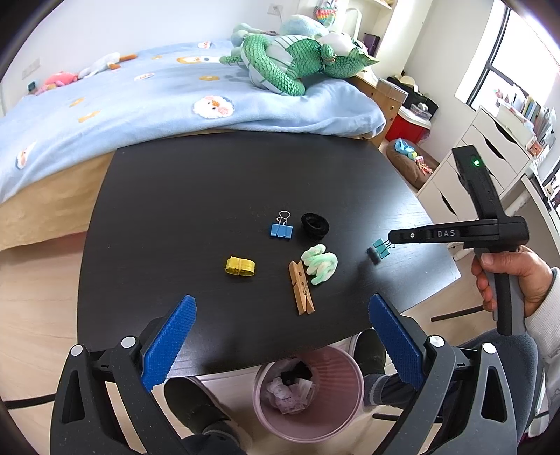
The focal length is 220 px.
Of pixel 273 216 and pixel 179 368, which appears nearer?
pixel 179 368

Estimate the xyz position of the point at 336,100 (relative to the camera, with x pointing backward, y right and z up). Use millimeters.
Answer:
(-458, 136, 349)

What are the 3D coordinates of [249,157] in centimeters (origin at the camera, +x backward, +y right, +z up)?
(-34.5, -5.7, 13.6)

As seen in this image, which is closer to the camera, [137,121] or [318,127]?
[137,121]

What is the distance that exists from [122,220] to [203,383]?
45.6 cm

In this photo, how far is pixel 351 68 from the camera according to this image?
0.441 m

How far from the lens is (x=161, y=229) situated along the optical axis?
0.238 m

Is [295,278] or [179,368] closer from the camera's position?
[179,368]

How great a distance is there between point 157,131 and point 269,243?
0.312 meters

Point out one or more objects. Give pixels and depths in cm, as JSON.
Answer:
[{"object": "blue blanket", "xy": [147, 104], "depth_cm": 32.7}]

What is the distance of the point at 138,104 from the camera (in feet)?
1.075

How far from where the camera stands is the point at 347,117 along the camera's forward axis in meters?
0.423

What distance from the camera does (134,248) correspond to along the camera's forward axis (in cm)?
21.6

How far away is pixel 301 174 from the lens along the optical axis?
0.346 m

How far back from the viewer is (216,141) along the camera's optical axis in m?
0.357

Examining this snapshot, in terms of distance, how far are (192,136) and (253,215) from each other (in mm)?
227

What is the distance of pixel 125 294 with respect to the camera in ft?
0.606

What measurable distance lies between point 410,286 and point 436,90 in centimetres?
177.9
